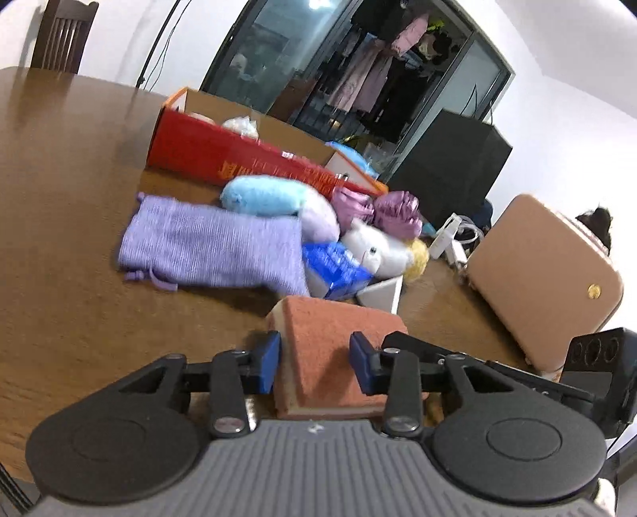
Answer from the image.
how far away is the open red box @ (239, 155) from the camera in this shot
If it isn't there, say 'can't see it'.
Answer: approx. 30.4 centimetres
What's the range from the camera to the spot at pixel (428, 51)?
Answer: approx. 238.1 centimetres
Where in the image can you see the tan case? If it isn't there, say 'can't see it'.
Answer: (546, 278)
Distance from the spot at pixel (393, 227) to the purple knit pouch @ (215, 247)? If it isn't there, say 'can't see it'.
Answer: approx. 21.5 centimetres
Find a brown-topped sponge block. Give the pixel, then the depth in centimetres. If it isn't there, say 'can't see it'.
Answer: (331, 350), 15.1 centimetres
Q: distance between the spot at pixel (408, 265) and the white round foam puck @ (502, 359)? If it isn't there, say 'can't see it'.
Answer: can't see it
